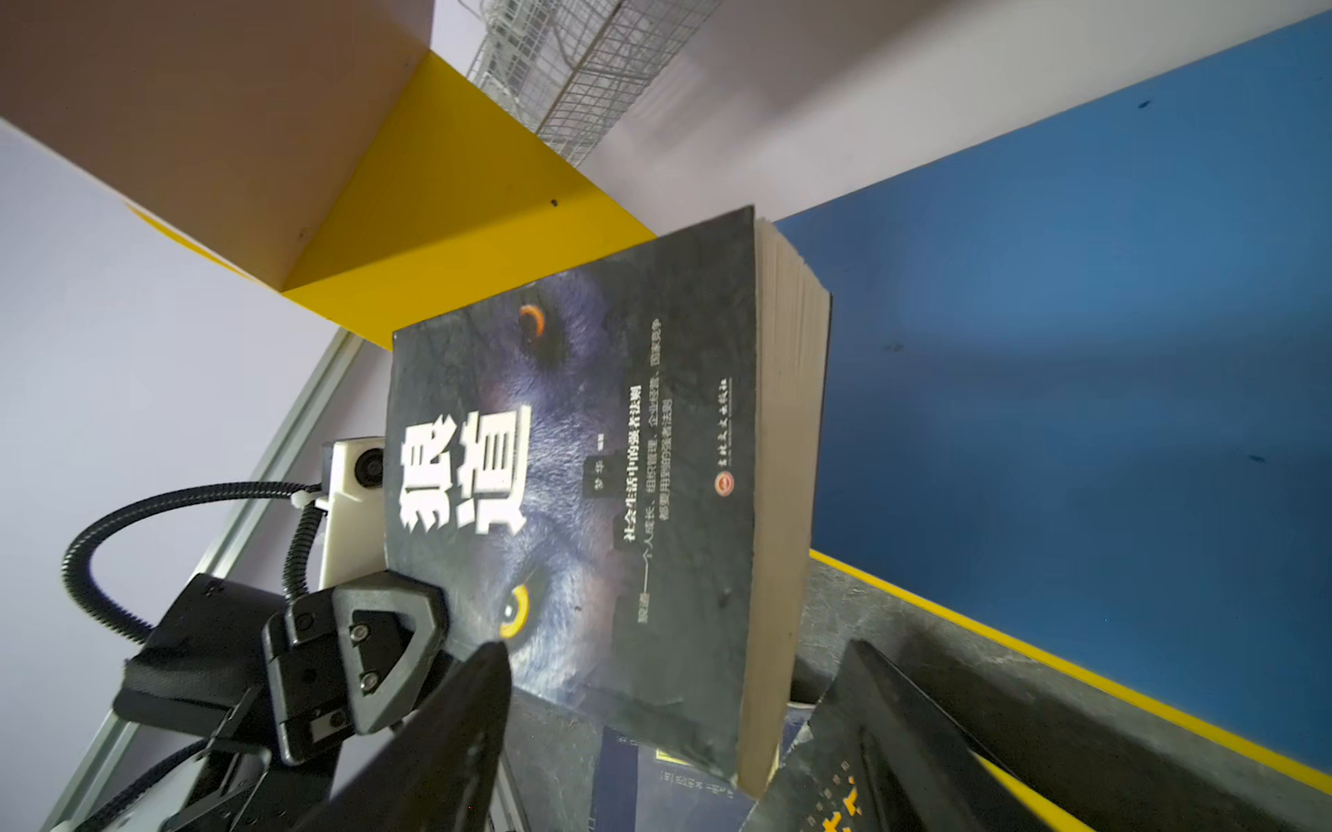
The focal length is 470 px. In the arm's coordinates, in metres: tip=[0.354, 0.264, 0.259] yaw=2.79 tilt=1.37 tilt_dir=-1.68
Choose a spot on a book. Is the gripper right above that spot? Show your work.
Book: at (603, 437)
Spot straight below the gripper: (1094, 788)
Offset right in the image ≈ -0.022 m
Offset up in the image ≈ 0.068 m
Image right, in the arm's axes = (cos(yaw), sin(yaw)) = (cos(2.79), sin(2.79)) = (-0.939, 0.344)
Image up, in the arm's axes = (-sin(yaw), cos(yaw)) = (-0.344, -0.939)
Move = offset right * image right + offset up * image up = -0.022 * (-0.939, 0.344) + 0.068 * (-0.344, -0.939) = (-0.003, -0.071) m
New position = tip + move = (0.354, 0.264) + (-0.003, -0.071) = (0.351, 0.193) m
Length of the move = sqrt((-0.003)^2 + (-0.071)^2) = 0.071 m
Lined up (within 0.02 m)? 0.071 >= 0.02, so no
